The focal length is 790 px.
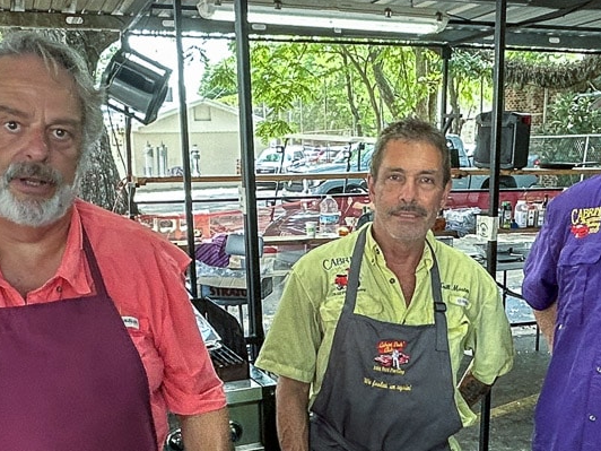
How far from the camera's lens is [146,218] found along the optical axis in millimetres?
8843

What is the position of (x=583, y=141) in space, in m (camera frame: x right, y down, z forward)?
(5.54, -1.59, 15.68)

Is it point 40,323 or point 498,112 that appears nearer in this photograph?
point 40,323

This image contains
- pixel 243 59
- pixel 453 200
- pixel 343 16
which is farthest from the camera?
pixel 453 200

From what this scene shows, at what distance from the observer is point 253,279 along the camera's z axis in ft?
13.0

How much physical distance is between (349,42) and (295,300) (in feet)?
21.9

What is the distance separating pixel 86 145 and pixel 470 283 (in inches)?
48.9

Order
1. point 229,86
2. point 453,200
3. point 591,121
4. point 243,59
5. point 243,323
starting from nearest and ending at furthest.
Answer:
point 243,59
point 243,323
point 453,200
point 591,121
point 229,86

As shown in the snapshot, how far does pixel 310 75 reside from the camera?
860 inches

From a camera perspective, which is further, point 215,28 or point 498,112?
point 215,28

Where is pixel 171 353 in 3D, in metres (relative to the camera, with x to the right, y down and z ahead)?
(-0.31, 0.31, 1.89)

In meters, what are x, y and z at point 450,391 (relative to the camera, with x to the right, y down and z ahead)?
(0.47, 0.52, 2.42)

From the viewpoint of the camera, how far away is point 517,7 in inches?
267

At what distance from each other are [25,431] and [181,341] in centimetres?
46

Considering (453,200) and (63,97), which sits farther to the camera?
(453,200)

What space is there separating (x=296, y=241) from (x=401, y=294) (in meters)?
5.90

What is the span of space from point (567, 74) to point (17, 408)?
19.9 m

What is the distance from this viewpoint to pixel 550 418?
7.66 feet

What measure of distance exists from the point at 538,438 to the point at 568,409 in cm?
22

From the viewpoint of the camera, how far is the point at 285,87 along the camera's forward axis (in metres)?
21.0

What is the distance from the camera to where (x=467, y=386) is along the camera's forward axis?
259 cm

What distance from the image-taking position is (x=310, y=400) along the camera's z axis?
8.46 ft

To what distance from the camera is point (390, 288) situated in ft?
8.02
